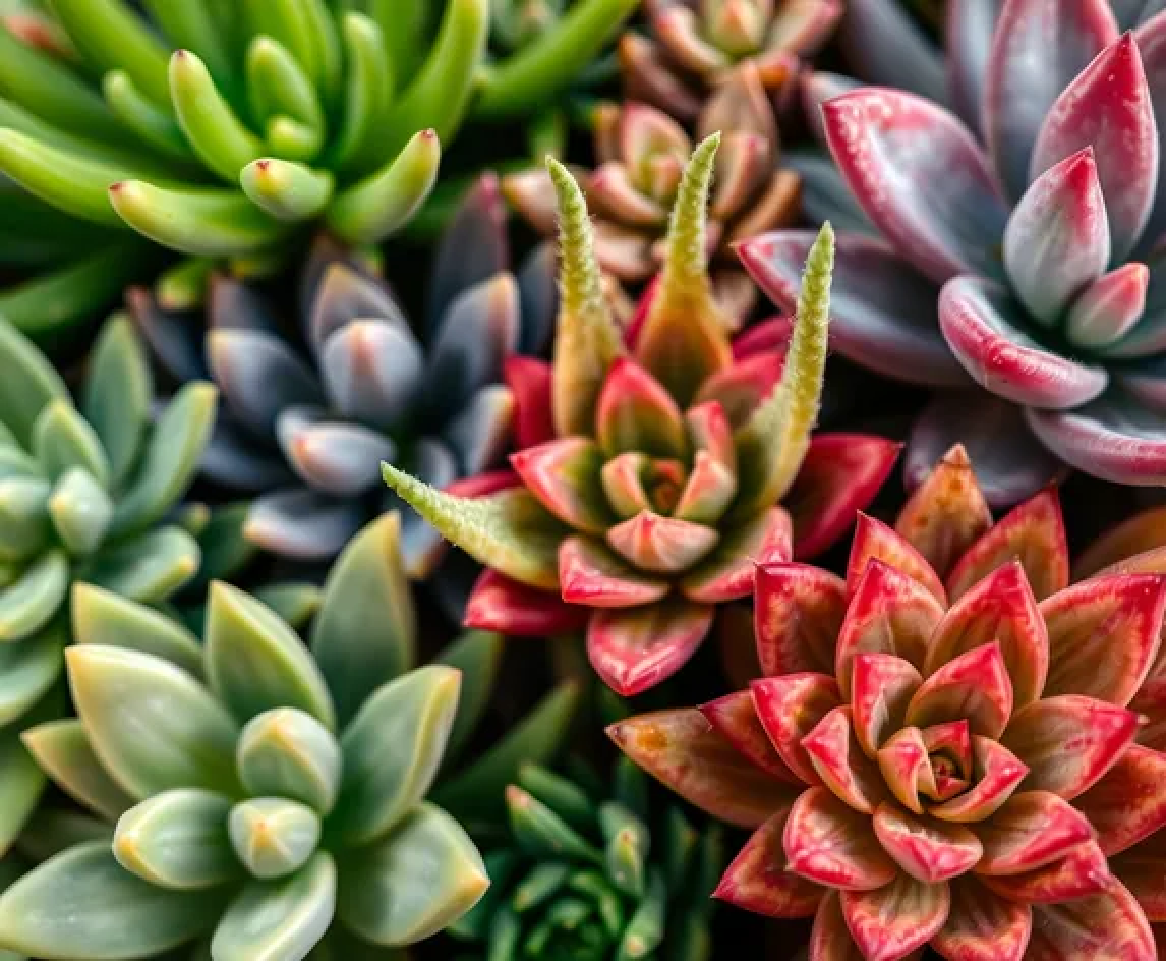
[request] How far off is the purple succulent located at <363, 379> from the green leaf located at <792, 396>?
[reply] 0.079 m
[request] If I'm looking through this camera, how far away is the green leaf located at <792, 396>?
[reply] 0.293 m
[request] please estimate depth for the purple succulent located at <363, 379>
[reply] 0.338 m
[request] Give the 3D distance separating the echeveria rosette located at <654, 459> and the spot at <735, 501>.
[reply] 0.016 m
[request] Measure the straight-line distance from the spot at <190, 3> to the spot at <943, 396>.
[reply] 0.140 m
[request] camera to the echeveria rosette located at <654, 459> distance pls
[reply] 0.323 m
[request] So how far away from us is the spot at <735, 501> in this picture?
[reply] 0.316 m
